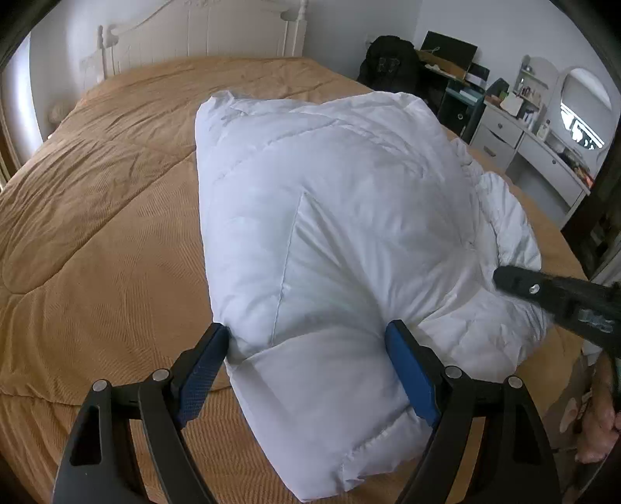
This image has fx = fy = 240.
- Tell me how far it is between the point at (107, 237) and the point at (393, 294). [inches] Round it. Digits only.
= 11
- I'd like the distance from the camera to the point at (273, 321). [inches] Round it. Digits only.
= 4
- Could you work out the distance between the point at (328, 300) and the point at (427, 336) in inches? Round it. Digits only.
= 2
- Distance of the point at (174, 325) relative to the point at (273, 321) in inches? Round it. Digits only.
= 5
- Please report the distance between the lens and the point at (259, 72). [inches] Round it. Digits only.
= 31
- Estimate the camera's range to the point at (427, 336). [inches] Round it. Digits only.
= 4
- Does the point at (174, 325) sit beyond the 3 inches mark from the camera? Answer yes or no.
= Yes
